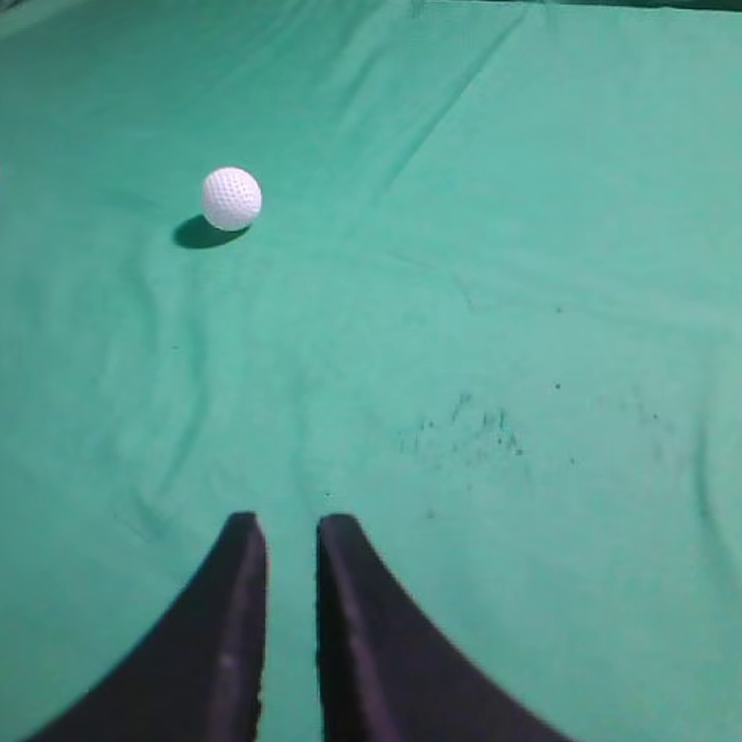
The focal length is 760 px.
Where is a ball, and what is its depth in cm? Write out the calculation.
Position in the image: (233, 197)
Endpoints: (232, 168), (232, 230)
Size in the image = 230 - 168 = 62 px
True size ≈ 3.9 cm
Depth = focal length × true size / size in the image = 760 × 3.9 / 62 = 47.8 cm
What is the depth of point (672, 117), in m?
0.502
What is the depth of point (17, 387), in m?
0.437
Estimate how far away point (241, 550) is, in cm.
10.0
